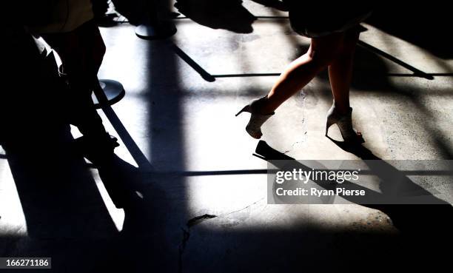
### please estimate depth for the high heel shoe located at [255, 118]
It's about 2188 millimeters away.

